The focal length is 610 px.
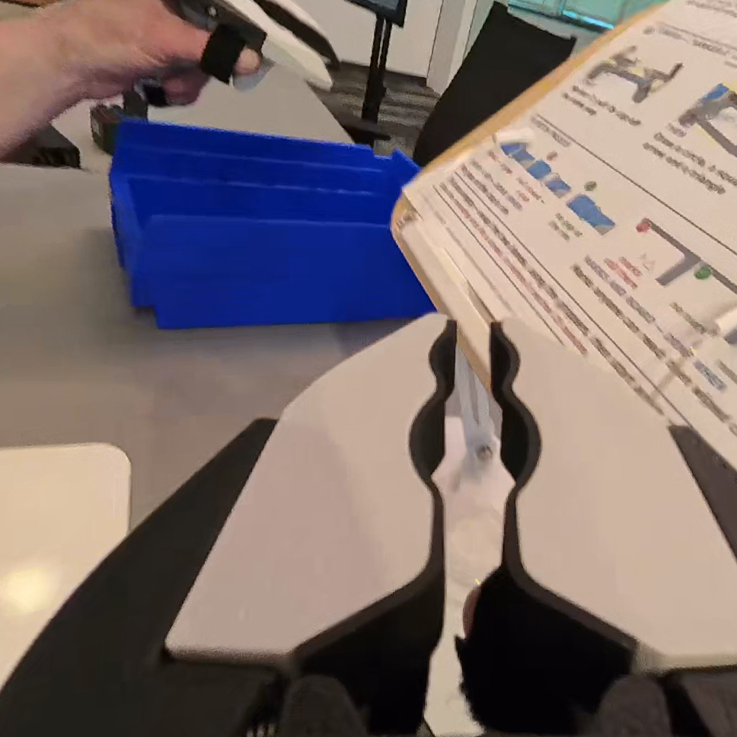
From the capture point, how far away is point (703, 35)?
1.011 ft

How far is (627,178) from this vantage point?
0.282 m

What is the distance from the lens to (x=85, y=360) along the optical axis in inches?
19.01

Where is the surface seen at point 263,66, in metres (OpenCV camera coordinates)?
(-0.071, -0.222, 0.471)

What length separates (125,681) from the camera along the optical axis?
0.066 m

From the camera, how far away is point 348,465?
3.50 inches

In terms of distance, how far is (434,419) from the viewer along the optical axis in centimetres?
10.4

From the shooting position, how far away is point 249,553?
3.05 inches

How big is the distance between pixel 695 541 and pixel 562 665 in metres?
0.022

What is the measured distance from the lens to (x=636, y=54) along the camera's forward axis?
333mm

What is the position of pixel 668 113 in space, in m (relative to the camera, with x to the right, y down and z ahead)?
(0.155, -0.131, 0.289)

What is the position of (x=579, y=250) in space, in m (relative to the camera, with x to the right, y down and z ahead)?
(0.100, -0.055, 0.273)

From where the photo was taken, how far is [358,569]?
7.4 centimetres
